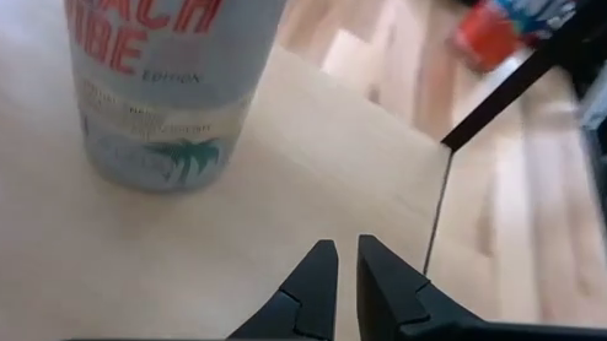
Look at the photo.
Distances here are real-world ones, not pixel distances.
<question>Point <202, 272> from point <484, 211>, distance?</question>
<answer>Just about 26.2 centimeters.</answer>
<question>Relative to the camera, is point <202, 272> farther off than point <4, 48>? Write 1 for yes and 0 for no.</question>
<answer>0</answer>
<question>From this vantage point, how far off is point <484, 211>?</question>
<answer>The depth is 33.0 centimeters.</answer>
